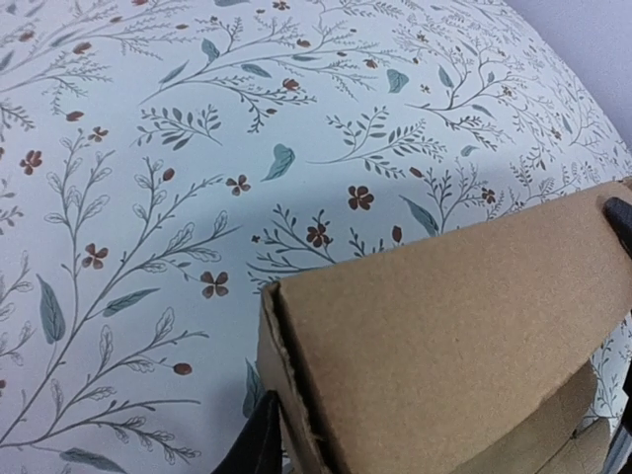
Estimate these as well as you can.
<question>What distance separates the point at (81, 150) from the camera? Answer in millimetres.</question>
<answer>158 millimetres</answer>
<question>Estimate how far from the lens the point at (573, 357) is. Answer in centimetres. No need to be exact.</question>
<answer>6 centimetres</answer>
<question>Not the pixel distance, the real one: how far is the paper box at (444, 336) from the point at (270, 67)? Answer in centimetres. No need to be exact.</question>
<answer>21 centimetres</answer>
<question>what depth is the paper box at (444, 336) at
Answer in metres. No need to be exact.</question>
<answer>0.06 metres</answer>
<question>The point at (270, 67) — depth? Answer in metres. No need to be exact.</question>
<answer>0.22 metres</answer>
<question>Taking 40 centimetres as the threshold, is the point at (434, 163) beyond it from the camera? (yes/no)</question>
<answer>no</answer>
